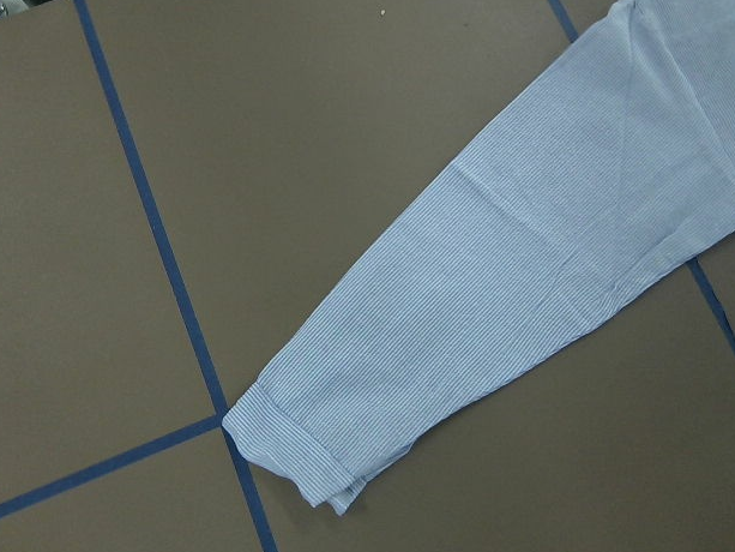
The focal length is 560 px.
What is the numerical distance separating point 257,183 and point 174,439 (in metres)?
0.21

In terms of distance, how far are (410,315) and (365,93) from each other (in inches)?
7.84

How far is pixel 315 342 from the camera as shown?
440mm

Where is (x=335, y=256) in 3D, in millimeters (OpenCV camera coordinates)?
(-27, -16, 459)

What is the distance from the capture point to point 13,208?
0.46 metres

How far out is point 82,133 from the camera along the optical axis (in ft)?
1.56

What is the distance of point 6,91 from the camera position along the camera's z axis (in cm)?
48.2

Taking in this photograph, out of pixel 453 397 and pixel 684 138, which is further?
pixel 684 138

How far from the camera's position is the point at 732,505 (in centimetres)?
42.7

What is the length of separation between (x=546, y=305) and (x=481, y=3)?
0.28 metres

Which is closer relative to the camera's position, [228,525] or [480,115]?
[228,525]

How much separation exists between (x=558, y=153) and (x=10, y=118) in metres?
0.47

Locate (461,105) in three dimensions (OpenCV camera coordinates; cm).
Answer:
(8.2, -14.9, 48.8)

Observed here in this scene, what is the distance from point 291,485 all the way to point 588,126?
38.6cm

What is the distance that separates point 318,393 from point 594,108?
0.34 m

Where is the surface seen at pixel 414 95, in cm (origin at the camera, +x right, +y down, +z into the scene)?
(4.1, -15.8, 48.9)

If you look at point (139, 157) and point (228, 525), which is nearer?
point (228, 525)

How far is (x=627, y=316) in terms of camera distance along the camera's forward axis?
455 mm

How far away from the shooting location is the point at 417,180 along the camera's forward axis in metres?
0.47

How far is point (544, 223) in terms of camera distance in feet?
1.53

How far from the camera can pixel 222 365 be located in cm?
44.0
